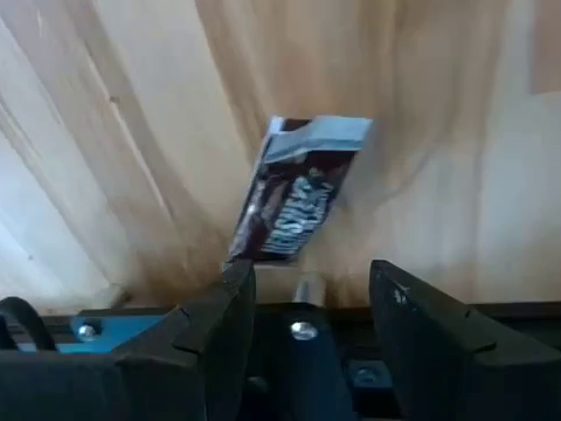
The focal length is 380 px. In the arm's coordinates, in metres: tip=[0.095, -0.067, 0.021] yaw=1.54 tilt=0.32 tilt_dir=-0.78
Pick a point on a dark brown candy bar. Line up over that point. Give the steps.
Dark brown candy bar: at (297, 192)
Going straight down, the gripper lands at: (329, 223)
Gap right in the image: about -0.011 m
Gap up in the image: about 0.014 m
Image right, in the arm's axes = (cos(yaw), sin(yaw)) = (cos(1.54), sin(1.54)) = (0.031, 1.000)
Image up, in the arm's axes = (-sin(yaw), cos(yaw)) = (-1.000, 0.031)
Move = gap right * image right + gap up * image up = -0.011 * (0.031, 1.000) + 0.014 * (-1.000, 0.031) = (-0.014, -0.011) m
Goal = tip + move = (0.095, -0.067) + (-0.014, -0.011) = (0.081, -0.078) m
Distance to move = sqrt((-0.014)^2 + (-0.011)^2) = 0.018 m
Lined up before the move (within 0.02 m)? 0.018 < 0.02, so yes
